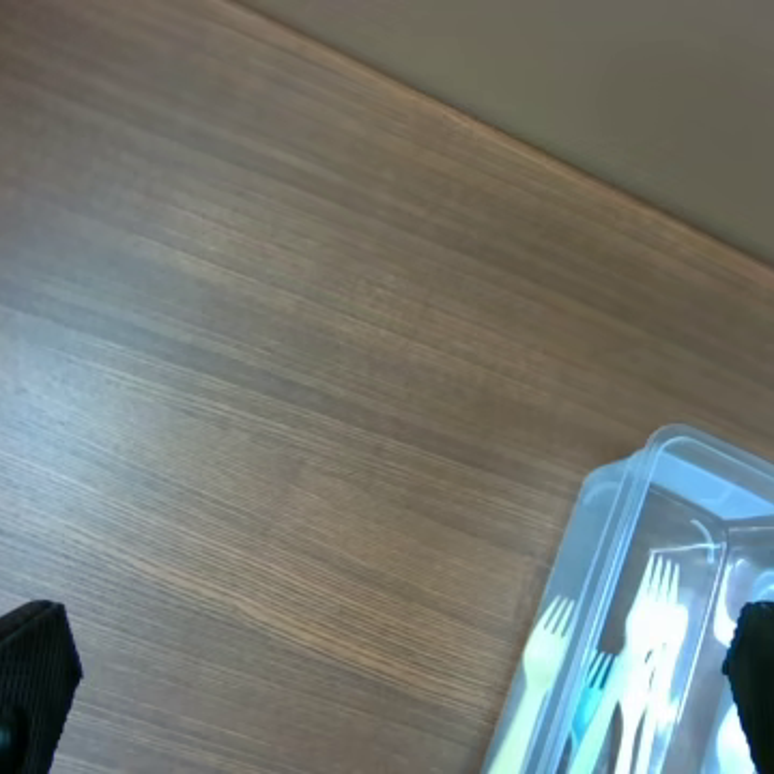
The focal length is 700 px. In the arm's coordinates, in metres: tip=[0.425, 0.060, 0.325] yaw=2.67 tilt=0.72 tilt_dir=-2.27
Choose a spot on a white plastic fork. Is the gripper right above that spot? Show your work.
White plastic fork: at (545, 652)
Going straight down, the gripper lands at: (297, 578)
Offset right in the picture: about 0.152 m
Offset up in the picture: about -0.044 m
Picture right, in the arm's axes = (cos(yaw), sin(yaw)) = (cos(2.67), sin(2.67)) = (-0.891, 0.454)
Picture up, in the arm's axes = (-sin(yaw), cos(yaw)) = (-0.454, -0.891)
Move = offset right * picture right + offset up * picture up = 0.152 * (-0.891, 0.454) + (-0.044) * (-0.454, -0.891) = (-0.115, 0.108) m
Target = tip + move = (0.425, 0.060) + (-0.115, 0.108) = (0.310, 0.168) m
Length of the move = sqrt((-0.115)^2 + 0.108^2) = 0.158 m
Lined up (within 0.02 m)? 0.158 >= 0.02, so no
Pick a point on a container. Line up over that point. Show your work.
Container: at (693, 517)
Going straight down, the gripper lands at: (297, 578)
Offset right in the picture: about 0.263 m
Offset up in the picture: about 0.041 m
Picture right, in the arm's axes = (cos(yaw), sin(yaw)) = (cos(2.67), sin(2.67)) = (-0.891, 0.454)
Picture up, in the arm's axes = (-sin(yaw), cos(yaw)) = (-0.454, -0.891)
Move = offset right * picture right + offset up * picture up = 0.263 * (-0.891, 0.454) + 0.041 * (-0.454, -0.891) = (-0.253, 0.083) m
Target = tip + move = (0.425, 0.060) + (-0.253, 0.083) = (0.172, 0.143) m
Length of the move = sqrt((-0.253)^2 + 0.083^2) = 0.266 m
Lined up to begin with (within 0.02 m)? 0.266 >= 0.02, so no
